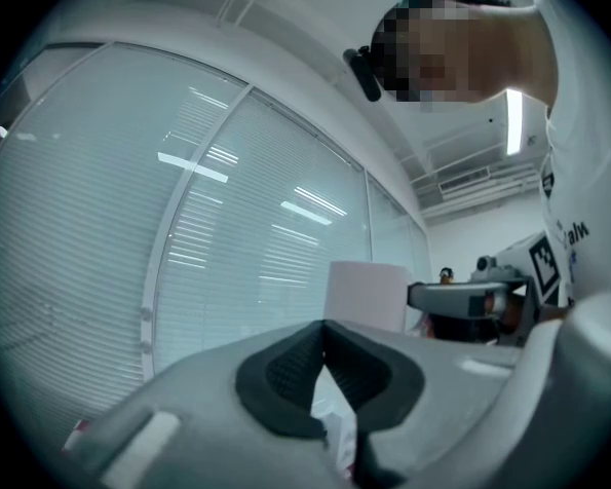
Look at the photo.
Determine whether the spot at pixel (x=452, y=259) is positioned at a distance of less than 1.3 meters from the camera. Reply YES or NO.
NO
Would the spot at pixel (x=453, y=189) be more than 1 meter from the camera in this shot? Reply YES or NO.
YES
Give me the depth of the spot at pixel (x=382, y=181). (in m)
1.69 meters
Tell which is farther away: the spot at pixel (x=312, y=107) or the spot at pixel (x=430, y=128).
the spot at pixel (x=430, y=128)
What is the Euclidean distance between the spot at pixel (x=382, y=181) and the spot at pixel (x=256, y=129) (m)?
1.55 meters
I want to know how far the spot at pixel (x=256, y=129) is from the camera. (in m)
0.74 meters
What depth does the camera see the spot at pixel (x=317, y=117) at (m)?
1.15 meters
